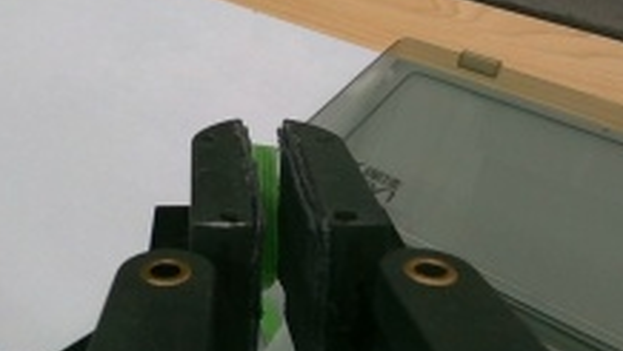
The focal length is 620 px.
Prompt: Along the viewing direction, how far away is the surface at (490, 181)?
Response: 29 centimetres

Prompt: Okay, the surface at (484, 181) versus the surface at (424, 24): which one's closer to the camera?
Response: the surface at (484, 181)

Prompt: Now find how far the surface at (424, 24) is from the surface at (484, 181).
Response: 15 centimetres

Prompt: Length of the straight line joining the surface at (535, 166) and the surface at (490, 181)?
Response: 2 centimetres

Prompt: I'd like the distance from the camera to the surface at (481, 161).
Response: 29 centimetres

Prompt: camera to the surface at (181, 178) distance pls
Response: 29 centimetres

